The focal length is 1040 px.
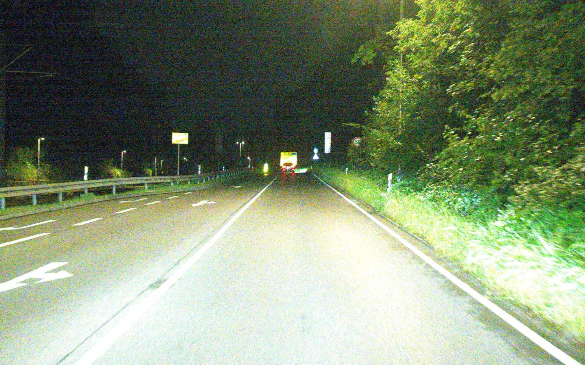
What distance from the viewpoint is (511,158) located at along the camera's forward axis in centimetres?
1821

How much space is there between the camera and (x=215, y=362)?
25.6 feet

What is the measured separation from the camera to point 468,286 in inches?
500

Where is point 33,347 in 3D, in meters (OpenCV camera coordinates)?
(-2.05, 1.34, 8.32)

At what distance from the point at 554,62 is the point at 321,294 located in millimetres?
6330

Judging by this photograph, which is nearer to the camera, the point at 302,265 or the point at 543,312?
the point at 543,312

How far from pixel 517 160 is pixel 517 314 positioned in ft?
17.6

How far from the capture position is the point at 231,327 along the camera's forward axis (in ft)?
30.8

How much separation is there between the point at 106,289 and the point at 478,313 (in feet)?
14.2

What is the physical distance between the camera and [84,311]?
400 inches

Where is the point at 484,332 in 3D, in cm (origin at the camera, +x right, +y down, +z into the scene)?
(172, 136, 926)

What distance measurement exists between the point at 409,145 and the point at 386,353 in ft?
73.3

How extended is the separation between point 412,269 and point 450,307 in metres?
3.81

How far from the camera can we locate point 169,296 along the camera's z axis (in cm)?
1155

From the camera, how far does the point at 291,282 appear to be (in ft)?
42.2

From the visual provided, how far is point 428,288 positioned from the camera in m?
12.4

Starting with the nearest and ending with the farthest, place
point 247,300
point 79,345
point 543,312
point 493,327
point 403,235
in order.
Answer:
1. point 79,345
2. point 493,327
3. point 543,312
4. point 247,300
5. point 403,235

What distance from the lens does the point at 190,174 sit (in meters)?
57.1

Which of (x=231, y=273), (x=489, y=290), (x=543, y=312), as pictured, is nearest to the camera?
(x=543, y=312)

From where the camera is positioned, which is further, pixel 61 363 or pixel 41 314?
pixel 41 314

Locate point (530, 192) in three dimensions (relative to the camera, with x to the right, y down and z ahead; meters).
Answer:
(3.58, 0.21, 15.55)

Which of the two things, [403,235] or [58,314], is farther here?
[403,235]

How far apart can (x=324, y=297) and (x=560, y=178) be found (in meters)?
4.75
